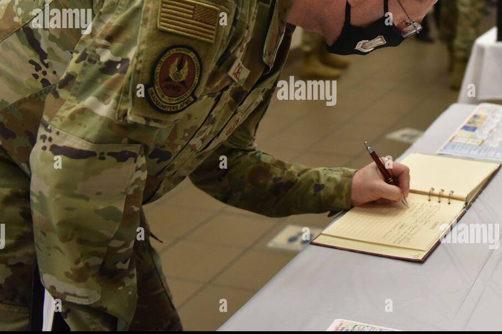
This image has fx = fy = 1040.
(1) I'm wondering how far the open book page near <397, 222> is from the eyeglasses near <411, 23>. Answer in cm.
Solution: 30.7 centimeters
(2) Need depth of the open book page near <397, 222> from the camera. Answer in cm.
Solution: 158.4 centimeters
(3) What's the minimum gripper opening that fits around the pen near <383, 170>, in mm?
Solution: 11 millimeters
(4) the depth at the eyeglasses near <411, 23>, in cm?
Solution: 150.6 centimeters
